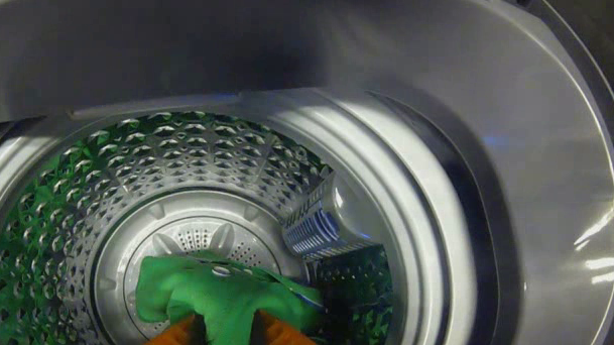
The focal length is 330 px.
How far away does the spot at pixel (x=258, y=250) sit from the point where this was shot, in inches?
9.1

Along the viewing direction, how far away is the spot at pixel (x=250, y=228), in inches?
9.1

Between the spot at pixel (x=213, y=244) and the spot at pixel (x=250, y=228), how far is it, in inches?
1.2

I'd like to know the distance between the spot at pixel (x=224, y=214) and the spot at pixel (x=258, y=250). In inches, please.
1.5

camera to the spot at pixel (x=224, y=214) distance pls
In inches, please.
9.0

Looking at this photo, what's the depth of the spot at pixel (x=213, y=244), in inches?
8.8

